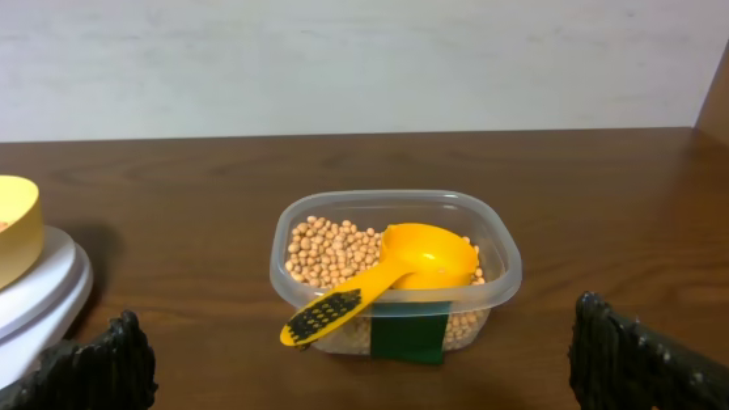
point 257,191 depth (from camera): 47.5 cm
sensor-to-point 255,177 distance: 50.2 cm
distance point 164,46 to point 710,104: 78.1 cm
